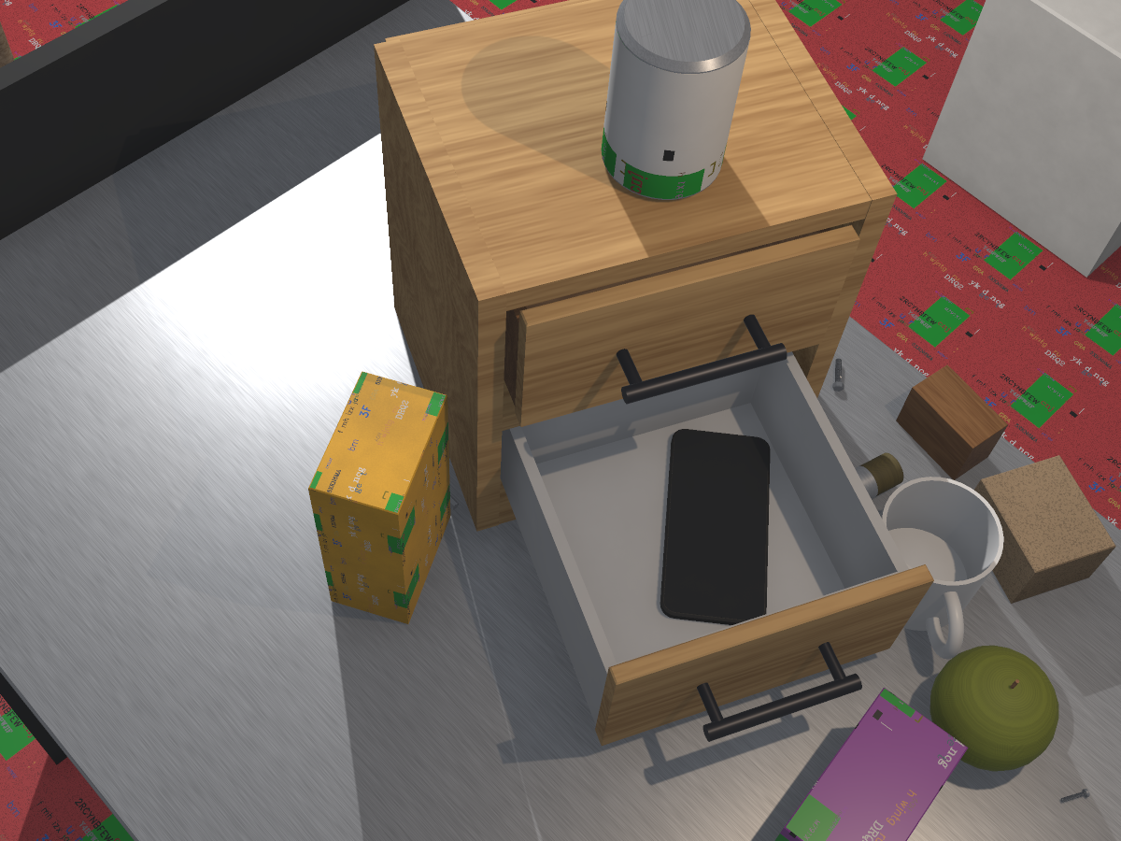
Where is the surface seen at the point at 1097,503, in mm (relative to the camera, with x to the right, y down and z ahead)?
(821, 126, 2121)

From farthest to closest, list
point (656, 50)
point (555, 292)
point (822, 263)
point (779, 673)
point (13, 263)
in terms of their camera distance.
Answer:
1. point (13, 263)
2. point (779, 673)
3. point (822, 263)
4. point (555, 292)
5. point (656, 50)

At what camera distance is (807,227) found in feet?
2.75

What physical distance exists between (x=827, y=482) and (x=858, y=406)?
0.15m

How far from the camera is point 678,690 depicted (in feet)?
2.88

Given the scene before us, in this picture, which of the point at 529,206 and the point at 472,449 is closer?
the point at 529,206

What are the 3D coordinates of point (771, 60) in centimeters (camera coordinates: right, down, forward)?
(13.6, -23.3, 89.7)

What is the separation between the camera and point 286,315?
43.84 inches

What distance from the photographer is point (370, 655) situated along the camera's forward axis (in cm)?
96.5

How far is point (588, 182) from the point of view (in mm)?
833

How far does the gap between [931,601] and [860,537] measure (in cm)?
7.1

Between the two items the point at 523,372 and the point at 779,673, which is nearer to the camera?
the point at 523,372

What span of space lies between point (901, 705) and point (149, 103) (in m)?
0.77

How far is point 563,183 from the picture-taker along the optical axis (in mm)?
832

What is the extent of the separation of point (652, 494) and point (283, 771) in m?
0.33

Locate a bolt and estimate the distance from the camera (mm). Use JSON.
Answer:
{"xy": [838, 376], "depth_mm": 1104}

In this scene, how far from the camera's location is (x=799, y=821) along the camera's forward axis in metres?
0.84

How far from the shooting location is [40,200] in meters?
1.14
